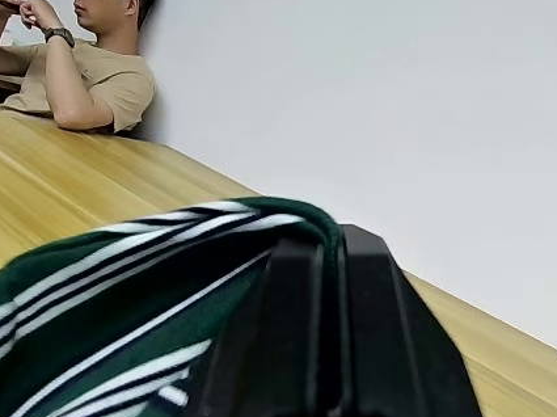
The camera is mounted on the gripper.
1. Need depth of the point at (121, 117) from the camera.
1) 102.4 cm 2) 436.0 cm 3) 269.0 cm 4) 166.0 cm
1
2. If you measured straight from the point at (178, 285) to the point at (1, 231) with a ruler, what would you get?
1) 138.4 cm 2) 44.7 cm 3) 78.6 cm 4) 243.7 cm
2
3. whats closer to the camera the point at (178, 285) or the point at (363, 104)
1) the point at (178, 285) 2) the point at (363, 104)
1
4. Find the distance between the point at (1, 205) and the camera.
1) 26.1 cm 2) 51.6 cm 3) 102.2 cm
2
